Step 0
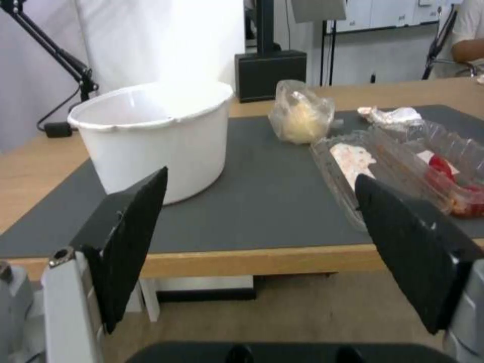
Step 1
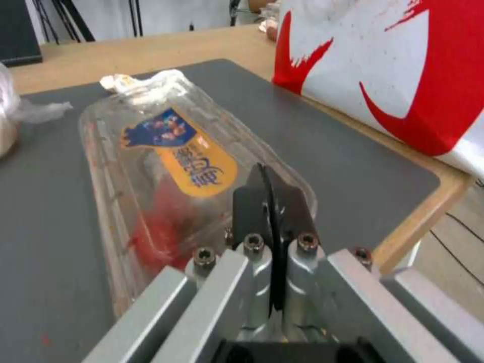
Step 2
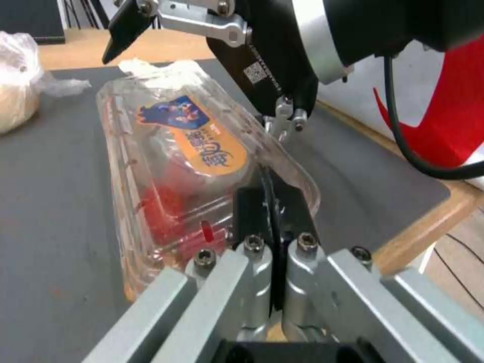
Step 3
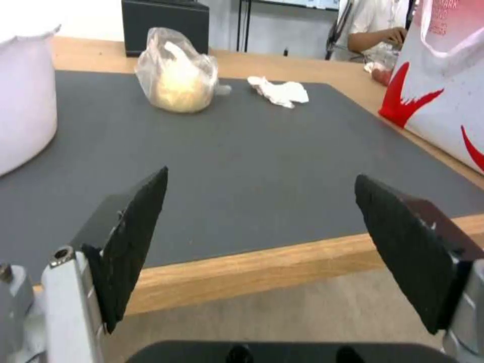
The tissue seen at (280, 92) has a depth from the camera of 45.6 centimetres.
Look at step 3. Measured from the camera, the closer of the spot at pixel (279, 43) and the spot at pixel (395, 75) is the spot at pixel (395, 75).
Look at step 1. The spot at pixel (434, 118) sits 21.6 centimetres from the camera.
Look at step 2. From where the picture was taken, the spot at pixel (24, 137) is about 22.4 centimetres away.
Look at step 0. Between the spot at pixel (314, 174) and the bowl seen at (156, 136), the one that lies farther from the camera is the spot at pixel (314, 174).
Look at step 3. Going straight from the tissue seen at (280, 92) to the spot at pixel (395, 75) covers 20.7 centimetres.
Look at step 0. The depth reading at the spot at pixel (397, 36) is 300.6 centimetres.
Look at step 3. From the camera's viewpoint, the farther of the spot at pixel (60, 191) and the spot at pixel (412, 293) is the spot at pixel (60, 191).
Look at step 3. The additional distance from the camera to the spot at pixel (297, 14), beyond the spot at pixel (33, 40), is 296.3 centimetres.
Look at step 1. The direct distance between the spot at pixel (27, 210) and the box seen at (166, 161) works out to 10.7 centimetres.
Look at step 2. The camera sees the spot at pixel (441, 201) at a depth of 21.0 centimetres.
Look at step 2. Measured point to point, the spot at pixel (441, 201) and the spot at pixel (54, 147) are 34.2 centimetres apart.
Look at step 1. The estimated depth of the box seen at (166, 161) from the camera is 22.4 centimetres.
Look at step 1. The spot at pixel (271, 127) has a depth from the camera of 28.6 centimetres.
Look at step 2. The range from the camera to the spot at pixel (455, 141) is 21.6 centimetres.
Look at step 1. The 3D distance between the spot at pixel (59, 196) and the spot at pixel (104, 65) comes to 34.6 centimetres.
